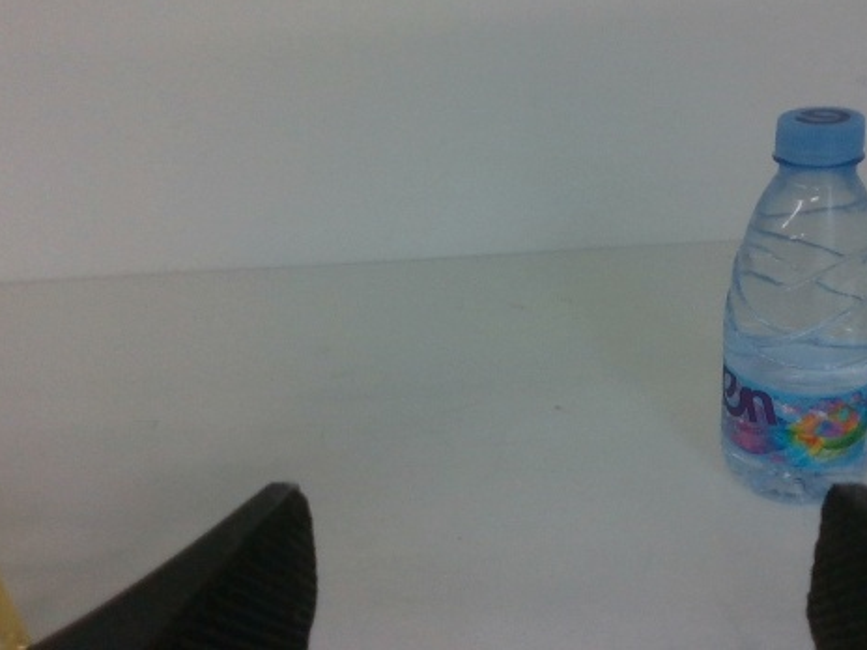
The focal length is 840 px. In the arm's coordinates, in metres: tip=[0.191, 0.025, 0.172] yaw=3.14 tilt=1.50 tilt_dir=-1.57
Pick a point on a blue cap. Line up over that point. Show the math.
Blue cap: pixel (823, 129)
Spot straight below the gripper: below the picture
Gap right in the picture ≈ 0.105 m
Gap up in the picture ≈ 0.216 m
Picture right, in the arm's axes = (cos(yaw), sin(yaw)) = (cos(3.14), sin(3.14)) = (-1.000, 0.002)
Picture up, in the arm's axes = (-sin(yaw), cos(yaw)) = (-0.002, -1.000)
Move = gap right * picture right + gap up * picture up = 0.105 * (-1.000, 0.002) + 0.216 * (-0.002, -1.000) = (-0.105, -0.216) m
Goal = tip + move = (0.191, 0.025) + (-0.105, -0.216) = (0.086, -0.191) m
Distance to move = sqrt((-0.105)^2 + (-0.216)^2) = 0.240 m
Already lined up (within 0.02 m)? 0.240 >= 0.02, so no
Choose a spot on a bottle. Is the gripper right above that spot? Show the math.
Bottle: pixel (810, 301)
Spot straight below the gripper: below the picture
Gap right in the picture ≈ 0.102 m
Gap up in the picture ≈ 0.211 m
Picture right, in the arm's axes = (cos(yaw), sin(yaw)) = (cos(3.14), sin(3.14)) = (-1.000, 0.002)
Picture up, in the arm's axes = (-sin(yaw), cos(yaw)) = (-0.002, -1.000)
Move = gap right * picture right + gap up * picture up = 0.102 * (-1.000, 0.002) + 0.211 * (-0.002, -1.000) = (-0.102, -0.211) m
Goal = tip + move = (0.191, 0.025) + (-0.102, -0.211) = (0.089, -0.186) m
Distance to move = sqrt((-0.102)^2 + (-0.211)^2) = 0.234 m
Lined up (within 0.02 m)? 0.234 >= 0.02, so no
